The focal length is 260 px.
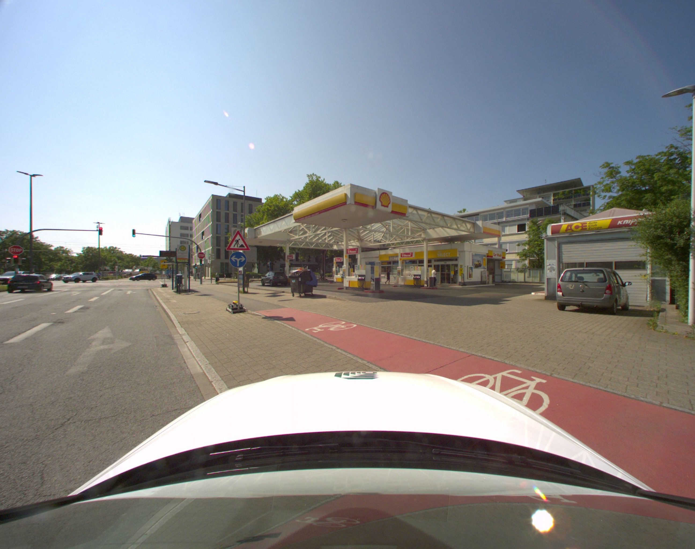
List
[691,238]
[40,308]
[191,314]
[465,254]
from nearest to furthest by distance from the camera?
[691,238] < [191,314] < [40,308] < [465,254]

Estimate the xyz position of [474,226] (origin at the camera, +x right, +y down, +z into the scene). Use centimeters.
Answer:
(1126, -418, 2389)

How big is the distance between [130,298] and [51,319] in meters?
9.72

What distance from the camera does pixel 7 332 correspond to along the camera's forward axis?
6.85 metres

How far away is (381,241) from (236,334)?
33.6 meters

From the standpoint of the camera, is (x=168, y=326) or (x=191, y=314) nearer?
(x=168, y=326)

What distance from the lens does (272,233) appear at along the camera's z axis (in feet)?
77.5

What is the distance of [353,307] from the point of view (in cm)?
997

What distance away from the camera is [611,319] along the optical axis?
7.63m

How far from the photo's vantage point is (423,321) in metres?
7.30

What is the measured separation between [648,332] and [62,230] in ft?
142

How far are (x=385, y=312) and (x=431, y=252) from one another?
21.3 metres

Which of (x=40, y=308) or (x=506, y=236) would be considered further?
(x=506, y=236)

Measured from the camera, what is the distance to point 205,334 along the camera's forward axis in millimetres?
6645

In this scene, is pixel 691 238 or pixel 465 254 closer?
pixel 691 238

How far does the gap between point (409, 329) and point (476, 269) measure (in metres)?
24.2

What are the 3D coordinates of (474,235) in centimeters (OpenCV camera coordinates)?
(1203, -366, 2557)

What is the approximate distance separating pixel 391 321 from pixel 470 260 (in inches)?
882

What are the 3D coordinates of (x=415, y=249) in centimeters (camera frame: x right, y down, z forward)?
(732, -270, 3017)

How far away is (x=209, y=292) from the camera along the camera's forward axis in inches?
783

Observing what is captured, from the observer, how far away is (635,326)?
21.1ft

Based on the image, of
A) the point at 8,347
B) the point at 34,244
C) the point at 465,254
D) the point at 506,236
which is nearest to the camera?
the point at 8,347

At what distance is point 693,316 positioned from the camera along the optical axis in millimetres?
6016
